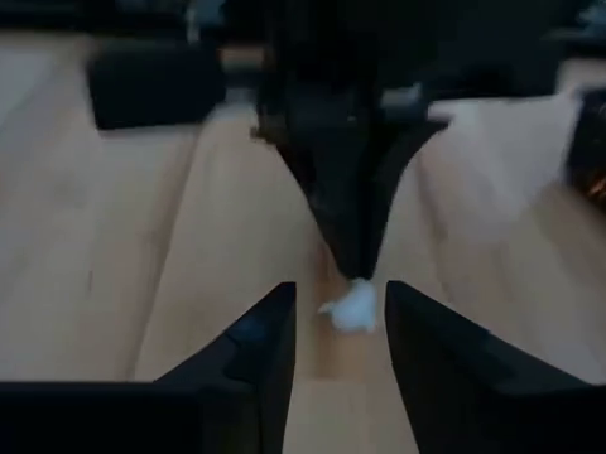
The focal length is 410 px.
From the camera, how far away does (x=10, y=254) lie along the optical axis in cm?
19.9

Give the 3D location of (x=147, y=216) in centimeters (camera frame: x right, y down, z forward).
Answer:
(-8.5, -0.6, 22.3)

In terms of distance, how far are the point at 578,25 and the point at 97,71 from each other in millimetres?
476

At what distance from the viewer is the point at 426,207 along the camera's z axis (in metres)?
0.24

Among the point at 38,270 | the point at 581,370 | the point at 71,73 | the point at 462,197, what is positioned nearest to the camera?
the point at 581,370

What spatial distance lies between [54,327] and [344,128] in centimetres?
14.7

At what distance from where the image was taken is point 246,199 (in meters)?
0.24

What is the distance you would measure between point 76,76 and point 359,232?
0.29m

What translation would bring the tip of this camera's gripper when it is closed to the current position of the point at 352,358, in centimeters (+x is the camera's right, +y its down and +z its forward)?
(1.1, 3.6, 6.1)

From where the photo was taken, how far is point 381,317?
0.609 feet

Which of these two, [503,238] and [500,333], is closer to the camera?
[500,333]

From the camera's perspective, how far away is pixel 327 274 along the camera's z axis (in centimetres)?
20.1

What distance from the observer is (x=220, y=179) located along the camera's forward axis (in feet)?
0.82

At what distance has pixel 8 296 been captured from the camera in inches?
7.16

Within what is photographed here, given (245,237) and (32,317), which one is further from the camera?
(245,237)

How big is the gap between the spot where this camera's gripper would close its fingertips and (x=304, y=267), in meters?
0.10

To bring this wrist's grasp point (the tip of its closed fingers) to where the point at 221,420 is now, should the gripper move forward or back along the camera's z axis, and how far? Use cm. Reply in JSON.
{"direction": "back", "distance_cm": 6.6}

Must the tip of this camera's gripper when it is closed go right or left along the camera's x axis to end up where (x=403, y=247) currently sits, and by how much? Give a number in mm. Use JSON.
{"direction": "right", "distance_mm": 43}

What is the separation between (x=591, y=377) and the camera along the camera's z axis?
0.17 meters

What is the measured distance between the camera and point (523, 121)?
0.32 metres

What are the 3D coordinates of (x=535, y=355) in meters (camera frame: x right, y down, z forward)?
(0.101, 0.056, 0.176)

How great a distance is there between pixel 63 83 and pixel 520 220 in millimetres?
349

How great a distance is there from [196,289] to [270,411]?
12.9 centimetres

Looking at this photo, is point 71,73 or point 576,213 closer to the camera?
point 576,213

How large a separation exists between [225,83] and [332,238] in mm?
83

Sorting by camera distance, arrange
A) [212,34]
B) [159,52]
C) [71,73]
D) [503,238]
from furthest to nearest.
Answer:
[212,34]
[71,73]
[503,238]
[159,52]

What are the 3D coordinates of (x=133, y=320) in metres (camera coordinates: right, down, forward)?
(-0.074, 0.041, 0.177)
